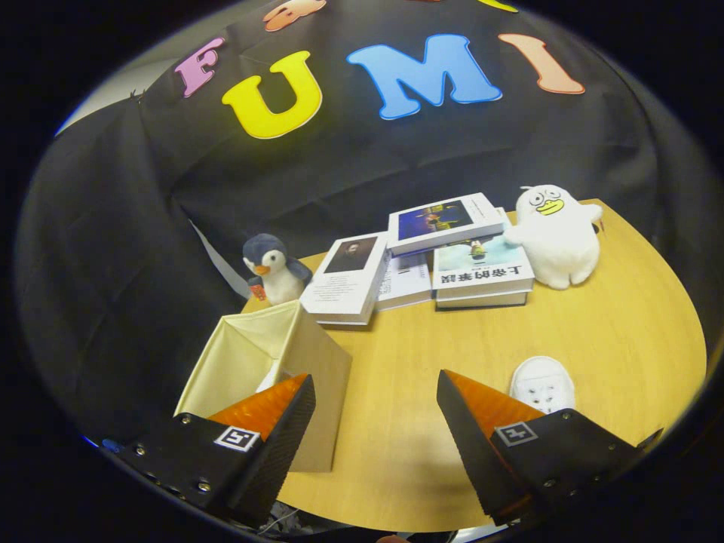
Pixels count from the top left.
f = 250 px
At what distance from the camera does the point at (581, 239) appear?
roughly 10.8 inches

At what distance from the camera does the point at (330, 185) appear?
roughly 29.3 inches

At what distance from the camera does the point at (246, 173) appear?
roughly 29.1 inches

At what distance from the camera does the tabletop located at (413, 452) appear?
roughly 9.8 inches

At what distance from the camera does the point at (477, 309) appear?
roughly 15.7 inches

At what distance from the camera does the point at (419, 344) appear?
roughly 15.7 inches

